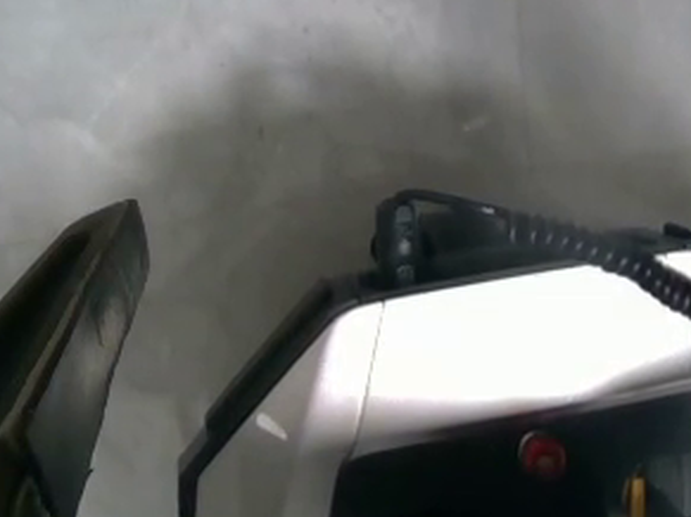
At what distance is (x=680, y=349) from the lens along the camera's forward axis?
1.577ft

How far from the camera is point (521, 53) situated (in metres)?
0.657

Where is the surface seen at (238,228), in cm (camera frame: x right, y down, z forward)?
(-9.1, -2.5, 66.9)

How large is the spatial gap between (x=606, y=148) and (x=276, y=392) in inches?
15.35

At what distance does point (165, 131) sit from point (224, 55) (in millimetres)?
78

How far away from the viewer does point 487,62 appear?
2.154ft

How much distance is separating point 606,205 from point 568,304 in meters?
0.264

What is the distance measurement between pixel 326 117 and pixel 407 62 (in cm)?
8.1

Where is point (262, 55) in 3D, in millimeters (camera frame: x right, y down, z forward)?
(-67, -165, 636)

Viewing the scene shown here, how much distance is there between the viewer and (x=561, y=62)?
26.06 inches

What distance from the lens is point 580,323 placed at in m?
0.468

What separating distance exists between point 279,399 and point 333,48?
1.019ft

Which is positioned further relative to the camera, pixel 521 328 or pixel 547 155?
pixel 547 155

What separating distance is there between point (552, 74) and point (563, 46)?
2.6 centimetres

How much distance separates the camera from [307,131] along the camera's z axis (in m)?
0.653

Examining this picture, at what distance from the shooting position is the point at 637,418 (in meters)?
0.493

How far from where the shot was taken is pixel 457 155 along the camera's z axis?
671mm

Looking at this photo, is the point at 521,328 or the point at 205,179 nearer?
the point at 521,328

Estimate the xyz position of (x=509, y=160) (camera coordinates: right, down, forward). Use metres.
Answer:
(0.143, -0.086, 0.677)

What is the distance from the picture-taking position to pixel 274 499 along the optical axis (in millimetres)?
475

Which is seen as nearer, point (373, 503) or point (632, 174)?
point (373, 503)
